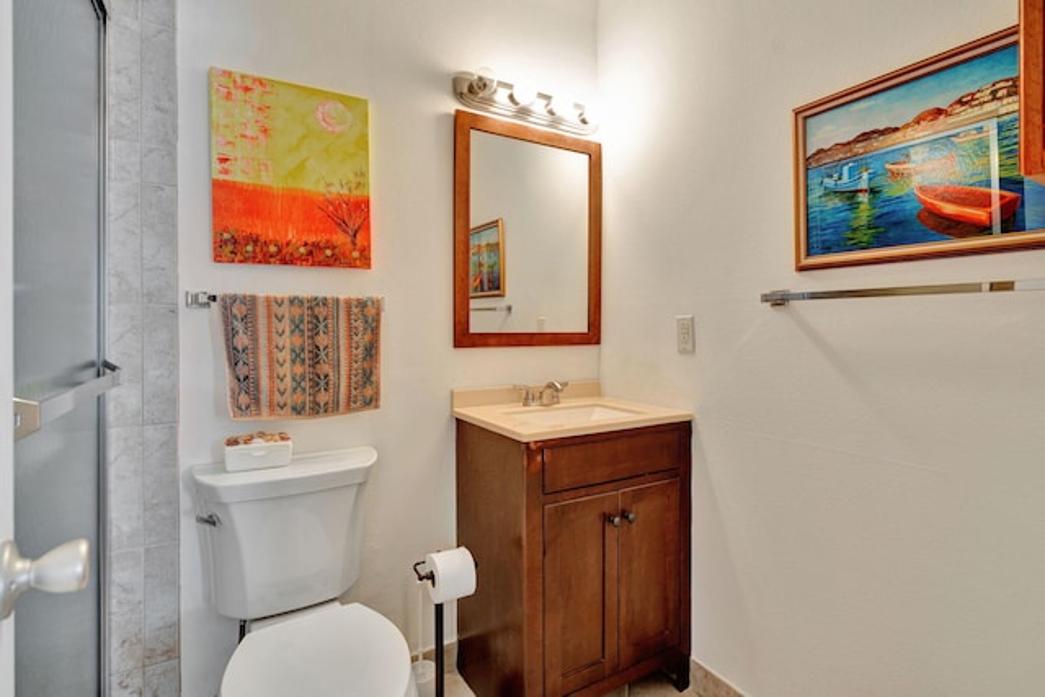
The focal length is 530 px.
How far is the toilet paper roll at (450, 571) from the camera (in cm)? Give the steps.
Edges: (450, 549), (450, 602)
Actual span ~ 14.5 cm
Span in pixels = 602 - 549 = 53 px
Depth = focal length * actual span / span in pixels = 530 * 14.5 / 53 = 145.0 cm
